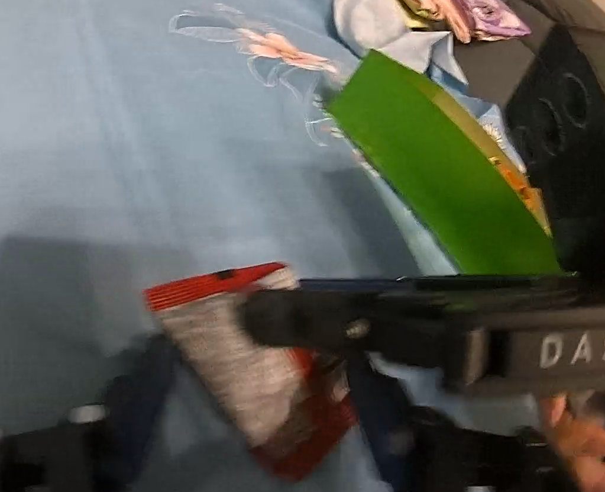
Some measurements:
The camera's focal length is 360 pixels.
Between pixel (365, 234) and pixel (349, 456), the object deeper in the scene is pixel (365, 234).
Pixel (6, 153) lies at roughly 0.115 meters from the camera.
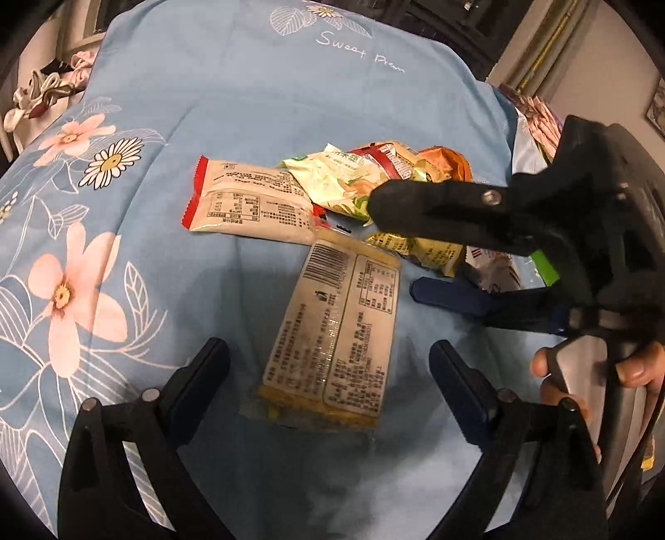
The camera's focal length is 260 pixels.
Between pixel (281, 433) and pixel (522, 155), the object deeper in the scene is pixel (522, 155).
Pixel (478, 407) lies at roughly 0.064 meters from the camera.
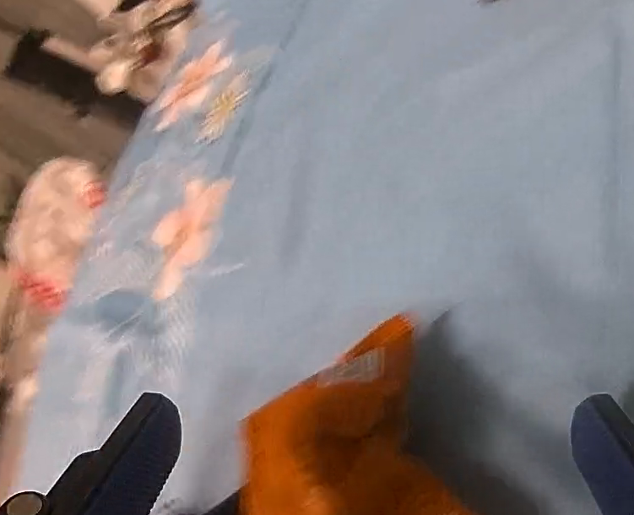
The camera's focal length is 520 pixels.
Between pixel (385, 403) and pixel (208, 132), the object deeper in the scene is pixel (208, 132).
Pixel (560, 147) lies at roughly 0.170 meters from the camera.
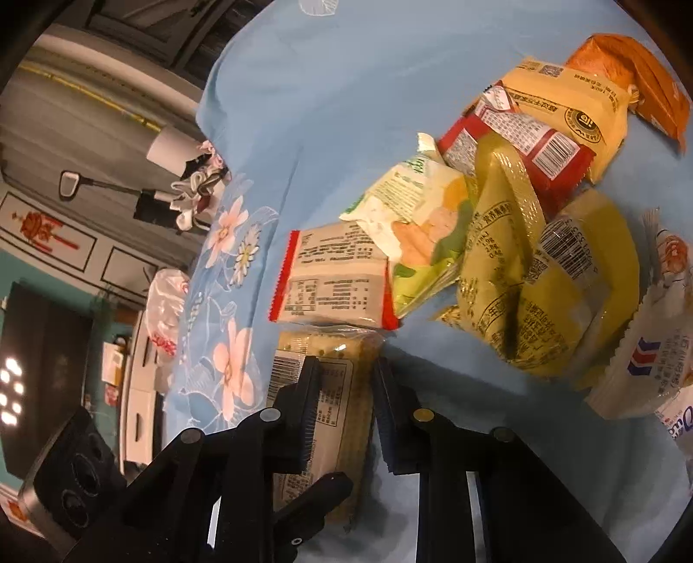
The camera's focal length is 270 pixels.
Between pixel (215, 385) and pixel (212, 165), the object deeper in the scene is pixel (212, 165).
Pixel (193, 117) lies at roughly 0.830 meters from the camera.
